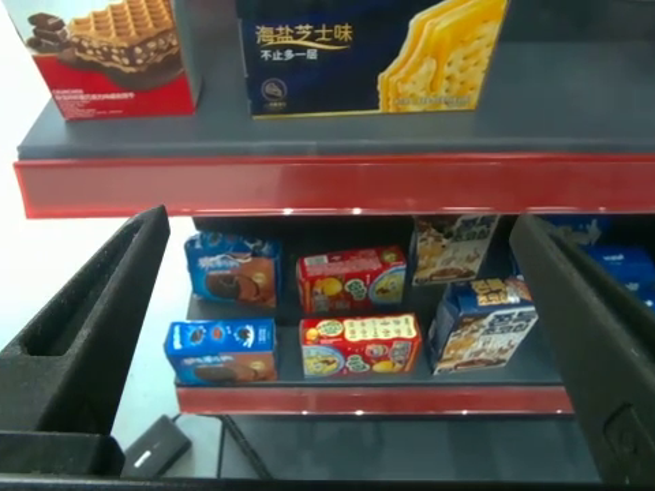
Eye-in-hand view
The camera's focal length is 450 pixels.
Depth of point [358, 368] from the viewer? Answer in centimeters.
In this image, the depth of point [358, 368] is roughly 59.9 cm.

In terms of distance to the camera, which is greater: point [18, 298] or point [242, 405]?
Of point [18, 298] and point [242, 405], the camera is farther from point [18, 298].

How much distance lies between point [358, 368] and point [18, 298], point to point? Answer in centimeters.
Going straight from point [358, 368] to point [18, 298] covers 108.9 cm.

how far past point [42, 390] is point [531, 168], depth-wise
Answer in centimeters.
Along the viewing axis, point [531, 168] lies beyond point [42, 390] by 23.5 cm.

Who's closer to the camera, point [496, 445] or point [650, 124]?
Of the two, point [496, 445] and point [650, 124], the one nearest the camera is point [650, 124].

